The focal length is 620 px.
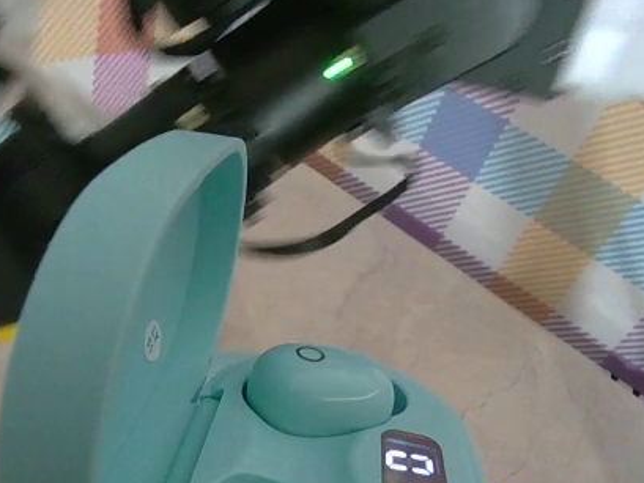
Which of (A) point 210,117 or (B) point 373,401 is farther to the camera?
(A) point 210,117

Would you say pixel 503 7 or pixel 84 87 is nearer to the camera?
pixel 503 7

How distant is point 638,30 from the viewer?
8.19 inches

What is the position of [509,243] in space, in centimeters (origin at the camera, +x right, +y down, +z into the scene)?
(24.5, 0.3, 81.0)

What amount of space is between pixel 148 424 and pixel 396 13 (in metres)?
0.157

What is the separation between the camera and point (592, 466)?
1.890ft

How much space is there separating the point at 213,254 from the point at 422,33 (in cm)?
13.2

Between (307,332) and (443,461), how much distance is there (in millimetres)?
516

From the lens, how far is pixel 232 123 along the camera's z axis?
0.231 meters

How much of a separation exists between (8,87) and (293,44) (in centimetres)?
11.7

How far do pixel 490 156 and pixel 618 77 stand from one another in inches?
23.08

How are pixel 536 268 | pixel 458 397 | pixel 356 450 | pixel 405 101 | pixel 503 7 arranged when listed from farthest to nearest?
1. pixel 536 268
2. pixel 458 397
3. pixel 405 101
4. pixel 503 7
5. pixel 356 450

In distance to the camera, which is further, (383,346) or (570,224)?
(570,224)

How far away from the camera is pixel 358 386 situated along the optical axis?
85 millimetres

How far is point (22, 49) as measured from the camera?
0.250 m

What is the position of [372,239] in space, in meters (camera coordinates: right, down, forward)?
(0.062, -0.001, 0.762)

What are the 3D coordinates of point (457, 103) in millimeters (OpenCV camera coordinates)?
(170, -172, 793)

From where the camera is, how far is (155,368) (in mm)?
79

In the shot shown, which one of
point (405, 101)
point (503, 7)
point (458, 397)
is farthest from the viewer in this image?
point (458, 397)

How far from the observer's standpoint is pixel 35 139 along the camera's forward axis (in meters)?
0.212

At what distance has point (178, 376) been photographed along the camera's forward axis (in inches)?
3.38

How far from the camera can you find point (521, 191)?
781 millimetres

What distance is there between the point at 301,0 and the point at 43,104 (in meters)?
0.107
